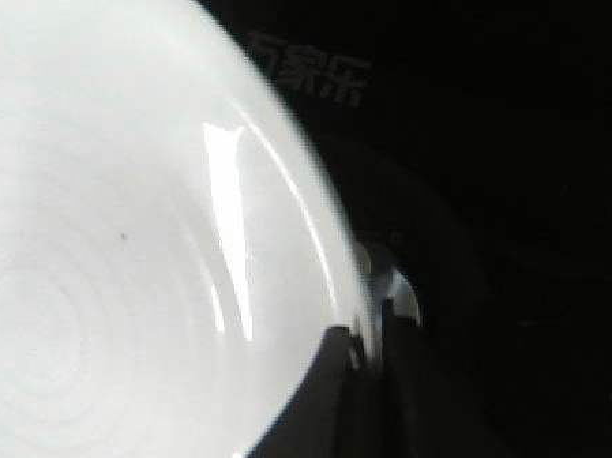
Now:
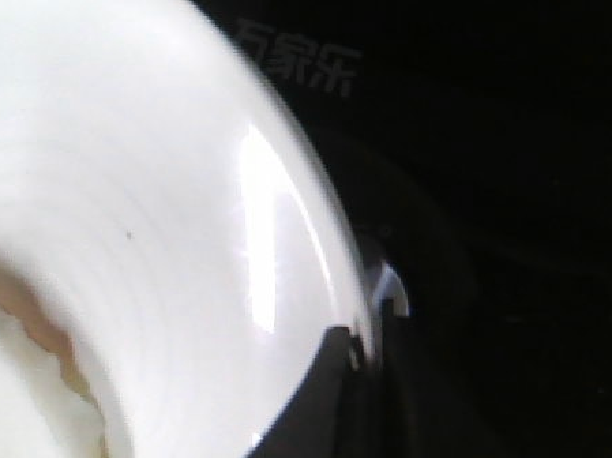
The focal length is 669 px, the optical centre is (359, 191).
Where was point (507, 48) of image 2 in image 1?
[514, 57]
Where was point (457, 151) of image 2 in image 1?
[466, 159]
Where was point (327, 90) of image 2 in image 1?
[337, 100]
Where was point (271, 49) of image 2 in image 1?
[282, 61]
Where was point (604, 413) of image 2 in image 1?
out of view
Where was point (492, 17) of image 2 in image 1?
[499, 26]
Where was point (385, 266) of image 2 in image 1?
[395, 273]
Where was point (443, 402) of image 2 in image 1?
on the gripper
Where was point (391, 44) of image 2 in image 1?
[400, 54]
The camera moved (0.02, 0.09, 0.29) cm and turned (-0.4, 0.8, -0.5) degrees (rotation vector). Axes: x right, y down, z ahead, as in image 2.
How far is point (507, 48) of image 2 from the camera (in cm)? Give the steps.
In image 1: (514, 57)
Lens distortion: small
Without the rotation = (514, 57) rotated by (0.4, -0.8, 0.5) degrees = (506, 54)
Shift in y = 54 - 48 = 6 px, too small to triangulate
Estimated depth ≈ 19.2 cm
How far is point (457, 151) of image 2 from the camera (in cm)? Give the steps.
In image 1: (466, 159)
Lens distortion: small
Without the rotation = (466, 159) rotated by (0.4, -0.8, 0.5) degrees = (457, 155)
Shift in y = 155 - 151 = 4 px, too small to triangulate
Estimated depth ≈ 19.2 cm
